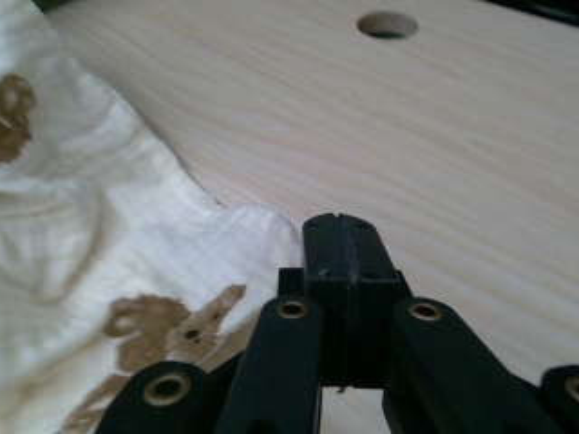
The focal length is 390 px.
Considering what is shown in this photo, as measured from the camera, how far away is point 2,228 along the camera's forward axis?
0.603ft

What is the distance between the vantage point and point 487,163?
0.218 m

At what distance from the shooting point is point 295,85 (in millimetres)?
274

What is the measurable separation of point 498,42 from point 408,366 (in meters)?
0.313

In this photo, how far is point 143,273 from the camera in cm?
17.5

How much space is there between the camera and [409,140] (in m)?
0.234

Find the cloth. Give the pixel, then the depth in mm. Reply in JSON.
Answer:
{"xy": [49, 254], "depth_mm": 183}

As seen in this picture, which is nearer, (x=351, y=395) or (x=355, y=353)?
(x=355, y=353)

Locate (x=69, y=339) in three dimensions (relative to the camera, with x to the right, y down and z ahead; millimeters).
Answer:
(-86, 48, 155)

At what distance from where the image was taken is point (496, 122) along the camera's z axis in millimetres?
240

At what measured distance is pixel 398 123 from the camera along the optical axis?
24.3 cm

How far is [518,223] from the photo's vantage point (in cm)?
19.3

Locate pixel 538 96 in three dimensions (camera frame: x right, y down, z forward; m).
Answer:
(0.162, -0.078, 0.252)

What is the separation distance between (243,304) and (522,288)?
4.82 inches

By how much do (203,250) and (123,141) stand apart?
87 mm

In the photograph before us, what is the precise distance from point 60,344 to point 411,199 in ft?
0.564

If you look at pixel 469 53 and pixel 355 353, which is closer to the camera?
pixel 355 353

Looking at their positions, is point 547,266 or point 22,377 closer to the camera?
point 22,377
